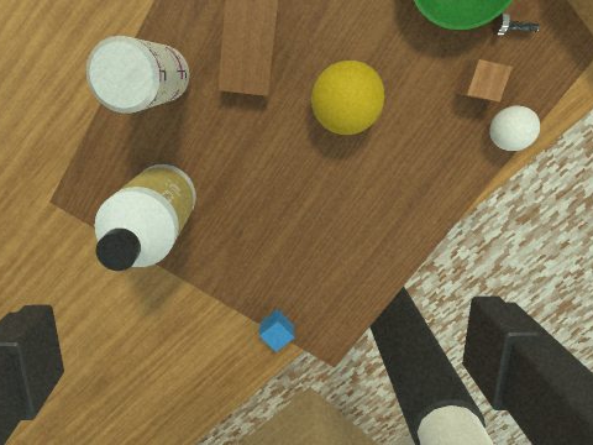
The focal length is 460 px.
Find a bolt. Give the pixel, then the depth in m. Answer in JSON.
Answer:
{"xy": [505, 25], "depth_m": 0.430}

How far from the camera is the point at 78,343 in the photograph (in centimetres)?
53.5

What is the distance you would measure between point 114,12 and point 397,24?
0.269 m

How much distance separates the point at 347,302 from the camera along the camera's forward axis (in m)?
0.534

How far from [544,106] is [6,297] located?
2.034 ft

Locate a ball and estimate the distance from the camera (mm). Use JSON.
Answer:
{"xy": [347, 97], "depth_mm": 396}

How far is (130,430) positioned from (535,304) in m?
1.354

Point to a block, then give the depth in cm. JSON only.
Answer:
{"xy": [247, 46], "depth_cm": 41.7}

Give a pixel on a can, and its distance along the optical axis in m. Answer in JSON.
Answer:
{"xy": [135, 73], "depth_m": 0.316}

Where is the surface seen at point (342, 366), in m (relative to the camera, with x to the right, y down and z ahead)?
(0.155, 0.487, 1.560)

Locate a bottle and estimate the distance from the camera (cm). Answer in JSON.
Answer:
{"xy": [143, 218], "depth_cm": 35.4}

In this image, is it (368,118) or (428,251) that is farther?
(428,251)

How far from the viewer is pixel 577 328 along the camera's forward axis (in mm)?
1553

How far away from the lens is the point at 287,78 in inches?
17.77

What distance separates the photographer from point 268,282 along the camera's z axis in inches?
20.52

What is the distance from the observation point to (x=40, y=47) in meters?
0.429

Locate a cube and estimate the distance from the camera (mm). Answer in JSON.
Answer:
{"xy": [483, 79], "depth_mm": 432}

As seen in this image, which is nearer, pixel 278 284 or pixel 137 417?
pixel 278 284

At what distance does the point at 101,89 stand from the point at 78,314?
312mm

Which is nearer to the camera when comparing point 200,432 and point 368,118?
point 368,118

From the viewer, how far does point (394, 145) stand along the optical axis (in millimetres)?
479

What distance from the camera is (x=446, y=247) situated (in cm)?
143.9

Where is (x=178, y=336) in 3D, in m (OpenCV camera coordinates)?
(-0.142, 0.137, 0.539)
